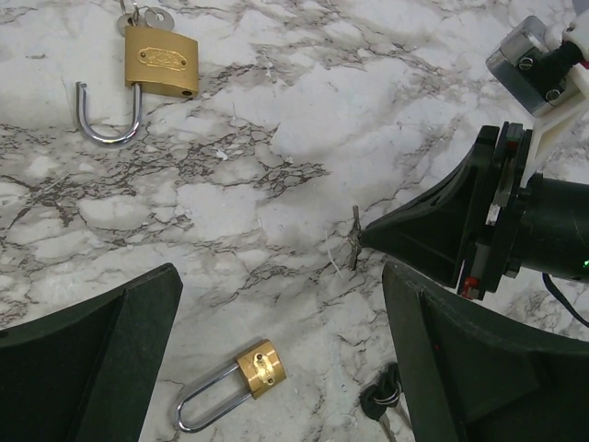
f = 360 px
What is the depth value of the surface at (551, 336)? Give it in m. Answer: The depth is 0.076m.
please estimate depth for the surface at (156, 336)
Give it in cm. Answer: 12.4cm from the camera.
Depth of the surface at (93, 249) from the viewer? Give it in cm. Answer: I'd estimate 21.9cm.
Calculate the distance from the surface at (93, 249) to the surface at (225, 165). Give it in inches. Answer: About 4.1in, straight-line.
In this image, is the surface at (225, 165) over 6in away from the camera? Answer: Yes.
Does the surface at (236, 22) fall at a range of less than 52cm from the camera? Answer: Yes.
